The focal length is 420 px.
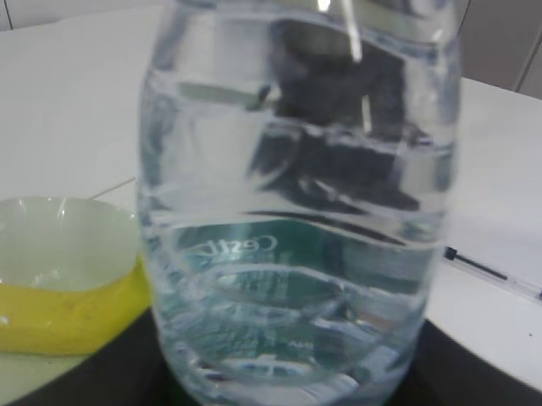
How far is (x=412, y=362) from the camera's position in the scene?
0.243ft

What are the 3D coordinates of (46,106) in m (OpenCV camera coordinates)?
(-0.308, -0.115, 0.577)

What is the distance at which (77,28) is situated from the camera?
0.850 meters

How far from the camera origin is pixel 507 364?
12.13 inches

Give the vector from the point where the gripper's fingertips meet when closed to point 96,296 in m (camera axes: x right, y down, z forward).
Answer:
(-0.113, 0.037, 0.147)

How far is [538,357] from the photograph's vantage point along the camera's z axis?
315 millimetres

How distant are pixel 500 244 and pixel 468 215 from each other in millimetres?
46

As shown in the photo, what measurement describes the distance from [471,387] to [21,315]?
0.905 ft

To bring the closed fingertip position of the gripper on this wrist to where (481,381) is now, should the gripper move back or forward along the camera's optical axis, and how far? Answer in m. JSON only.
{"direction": "back", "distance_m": 0.054}

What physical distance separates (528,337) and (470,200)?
0.590 feet

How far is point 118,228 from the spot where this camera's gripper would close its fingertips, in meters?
0.237

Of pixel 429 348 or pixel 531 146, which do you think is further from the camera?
pixel 531 146

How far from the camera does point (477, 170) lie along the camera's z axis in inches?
20.81

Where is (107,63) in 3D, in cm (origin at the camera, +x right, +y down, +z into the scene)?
(-28.1, -21.7, 72.1)

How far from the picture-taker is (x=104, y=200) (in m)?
0.424

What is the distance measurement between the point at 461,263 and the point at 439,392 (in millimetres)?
362

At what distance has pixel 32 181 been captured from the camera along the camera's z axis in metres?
0.439

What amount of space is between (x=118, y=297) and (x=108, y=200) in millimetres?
188

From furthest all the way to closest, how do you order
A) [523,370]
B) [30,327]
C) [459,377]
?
[523,370], [30,327], [459,377]

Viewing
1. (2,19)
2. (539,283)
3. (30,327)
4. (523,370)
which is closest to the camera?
(30,327)

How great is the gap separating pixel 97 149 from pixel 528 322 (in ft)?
1.546

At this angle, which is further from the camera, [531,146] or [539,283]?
[531,146]

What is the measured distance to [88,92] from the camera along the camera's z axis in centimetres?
62.1

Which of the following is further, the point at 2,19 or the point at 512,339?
the point at 2,19

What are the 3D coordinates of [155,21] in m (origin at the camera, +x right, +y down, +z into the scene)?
(-0.259, -0.377, 0.940)

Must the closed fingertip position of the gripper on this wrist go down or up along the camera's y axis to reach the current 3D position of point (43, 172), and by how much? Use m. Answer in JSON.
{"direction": "up", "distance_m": 0.050}

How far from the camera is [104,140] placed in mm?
516
